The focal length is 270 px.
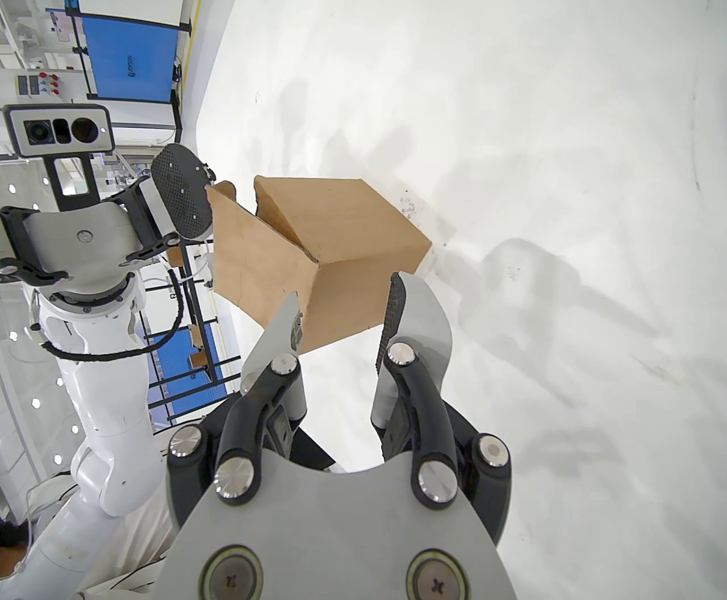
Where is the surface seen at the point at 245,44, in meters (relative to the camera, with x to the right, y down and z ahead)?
(-0.118, -0.292, 0.308)

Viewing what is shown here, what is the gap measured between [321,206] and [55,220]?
163 mm

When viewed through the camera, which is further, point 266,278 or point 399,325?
point 266,278

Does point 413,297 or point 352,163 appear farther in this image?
point 352,163

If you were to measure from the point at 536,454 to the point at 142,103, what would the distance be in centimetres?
453.0

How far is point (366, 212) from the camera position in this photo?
16.1 cm

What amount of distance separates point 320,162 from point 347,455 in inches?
12.36

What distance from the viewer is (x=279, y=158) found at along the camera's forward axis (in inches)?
11.72

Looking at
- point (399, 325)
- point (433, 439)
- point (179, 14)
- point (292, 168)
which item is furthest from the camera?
point (179, 14)

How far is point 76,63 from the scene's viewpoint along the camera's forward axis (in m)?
2.658

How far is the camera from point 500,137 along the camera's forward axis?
11.8 cm

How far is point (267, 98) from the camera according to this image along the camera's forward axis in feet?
0.955

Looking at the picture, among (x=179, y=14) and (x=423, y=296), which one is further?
(x=179, y=14)

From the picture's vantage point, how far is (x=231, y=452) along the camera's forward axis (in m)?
0.061

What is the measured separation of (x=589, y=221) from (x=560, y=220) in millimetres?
10

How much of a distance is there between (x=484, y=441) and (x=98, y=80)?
4.276 meters

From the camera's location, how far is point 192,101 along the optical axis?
271.3 centimetres

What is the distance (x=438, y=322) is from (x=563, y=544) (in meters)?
0.155

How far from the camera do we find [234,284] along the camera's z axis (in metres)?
0.166

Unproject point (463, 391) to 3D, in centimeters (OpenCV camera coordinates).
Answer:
(7.1, 6.2, 16.5)

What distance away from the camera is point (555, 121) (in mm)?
100

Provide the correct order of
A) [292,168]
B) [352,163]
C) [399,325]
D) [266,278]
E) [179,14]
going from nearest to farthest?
[399,325] → [266,278] → [352,163] → [292,168] → [179,14]

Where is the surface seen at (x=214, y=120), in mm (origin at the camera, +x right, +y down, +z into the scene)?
(-227, -293, 460)
